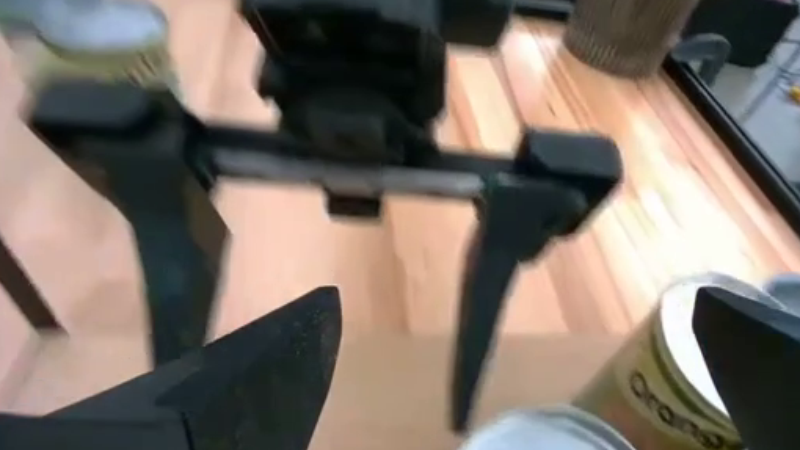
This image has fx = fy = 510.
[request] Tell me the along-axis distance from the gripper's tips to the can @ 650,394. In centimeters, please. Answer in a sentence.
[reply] Counting only the direction the gripper points, the can @ 650,394 is ahead of the jaw tips by 6.0 centimeters.
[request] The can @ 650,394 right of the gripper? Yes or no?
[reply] yes
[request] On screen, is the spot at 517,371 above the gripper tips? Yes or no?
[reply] No.
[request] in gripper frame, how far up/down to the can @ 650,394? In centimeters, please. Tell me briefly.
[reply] Move 7.3 centimeters down.
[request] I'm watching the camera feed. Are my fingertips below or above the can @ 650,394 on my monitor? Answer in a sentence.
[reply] In the image, the fingertips are above the can @ 650,394.
